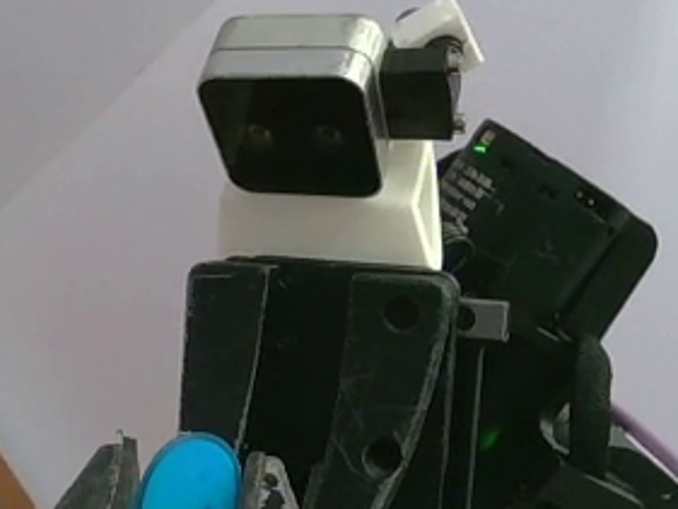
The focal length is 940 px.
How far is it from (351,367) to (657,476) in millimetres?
177

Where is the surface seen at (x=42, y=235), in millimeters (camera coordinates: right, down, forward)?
(-326, -21, 1009)

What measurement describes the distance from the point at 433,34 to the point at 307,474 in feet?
0.366

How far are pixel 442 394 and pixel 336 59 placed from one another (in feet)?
0.262

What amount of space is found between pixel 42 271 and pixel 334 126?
2.759 feet

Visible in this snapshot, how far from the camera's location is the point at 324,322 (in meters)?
0.229

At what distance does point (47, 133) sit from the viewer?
38.74 inches

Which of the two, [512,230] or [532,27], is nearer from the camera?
[512,230]

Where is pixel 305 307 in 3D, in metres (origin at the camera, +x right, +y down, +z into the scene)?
(-0.009, 0.013, 0.231)

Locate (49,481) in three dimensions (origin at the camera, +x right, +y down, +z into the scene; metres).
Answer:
(-0.304, 0.238, 0.949)

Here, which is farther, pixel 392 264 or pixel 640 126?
pixel 640 126

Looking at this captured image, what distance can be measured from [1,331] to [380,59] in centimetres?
87.0

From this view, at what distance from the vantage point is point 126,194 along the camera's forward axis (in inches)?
39.16

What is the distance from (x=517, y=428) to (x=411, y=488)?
0.109 m

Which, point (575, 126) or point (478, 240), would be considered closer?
point (478, 240)

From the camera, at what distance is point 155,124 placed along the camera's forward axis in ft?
3.292

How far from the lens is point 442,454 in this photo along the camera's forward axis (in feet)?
0.720

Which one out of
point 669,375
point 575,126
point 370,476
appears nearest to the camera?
point 370,476

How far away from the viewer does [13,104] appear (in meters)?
0.908

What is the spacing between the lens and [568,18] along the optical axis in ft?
3.026

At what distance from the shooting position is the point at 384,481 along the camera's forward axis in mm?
200

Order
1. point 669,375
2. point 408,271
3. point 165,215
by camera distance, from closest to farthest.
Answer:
point 408,271, point 669,375, point 165,215

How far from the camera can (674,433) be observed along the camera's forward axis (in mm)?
828
